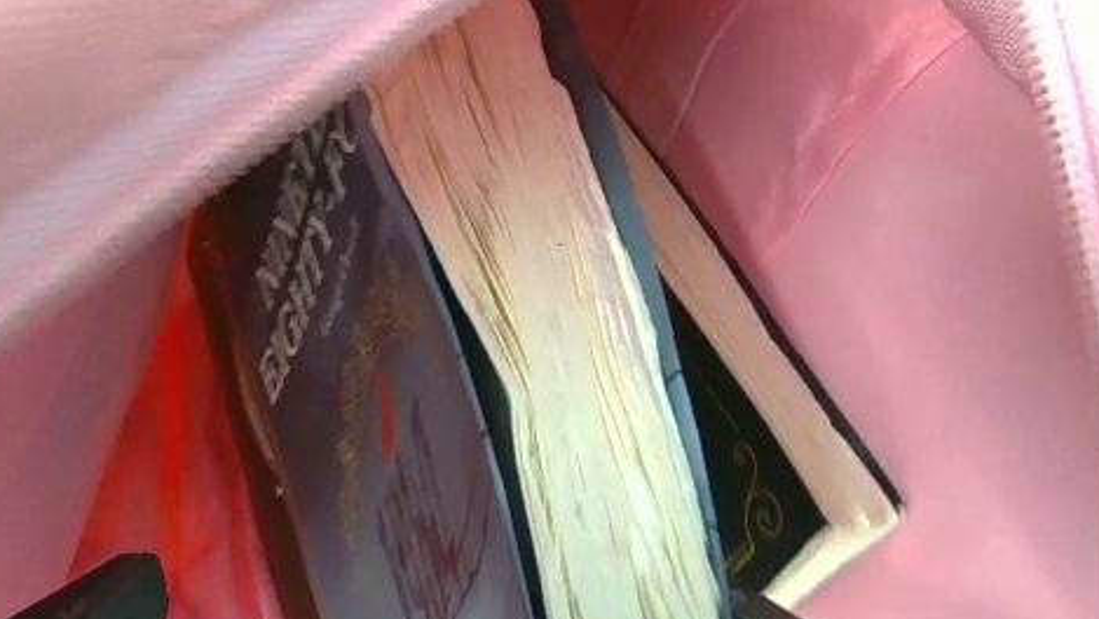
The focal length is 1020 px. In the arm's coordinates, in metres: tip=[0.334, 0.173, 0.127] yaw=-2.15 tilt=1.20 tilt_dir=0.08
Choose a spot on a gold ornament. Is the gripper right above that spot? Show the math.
Gold ornament: at (746, 484)
Where the gripper would land: (405, 583)
Gap right in the image: about 0.011 m
Gap up in the image: about 0.013 m
Image right, in the arm's axes = (cos(yaw), sin(yaw)) = (cos(-2.15), sin(-2.15)) = (-0.547, -0.837)
Image up, in the arm's axes = (-sin(yaw), cos(yaw)) = (0.837, -0.547)
Move = gap right * image right + gap up * image up = 0.011 * (-0.547, -0.837) + 0.013 * (0.837, -0.547) = (0.005, -0.016) m
New position = tip + move = (0.334, 0.173) + (0.005, -0.016) = (0.339, 0.157) m
Length of the move = sqrt(0.005^2 + (-0.016)^2) = 0.017 m
Lined up (within 0.02 m)? 0.017 < 0.02, so yes
